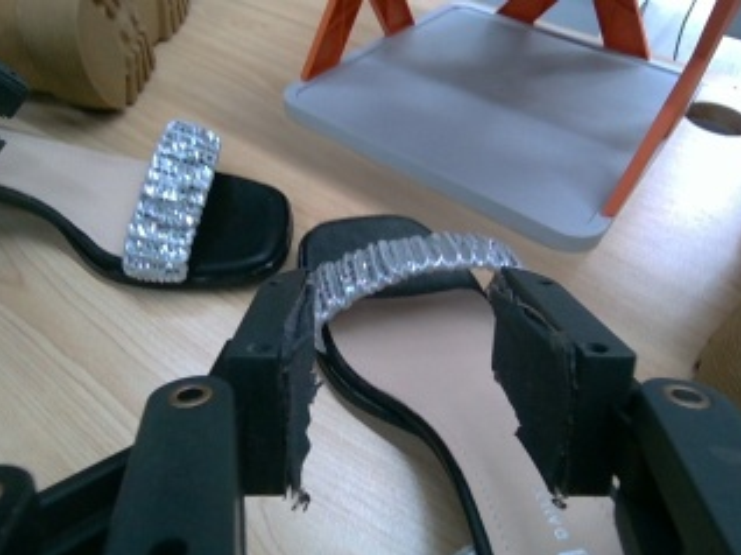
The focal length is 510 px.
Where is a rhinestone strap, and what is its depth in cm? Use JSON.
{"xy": [171, 197], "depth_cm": 24.4}
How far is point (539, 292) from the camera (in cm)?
9.3
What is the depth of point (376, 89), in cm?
38.0
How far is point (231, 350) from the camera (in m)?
0.075
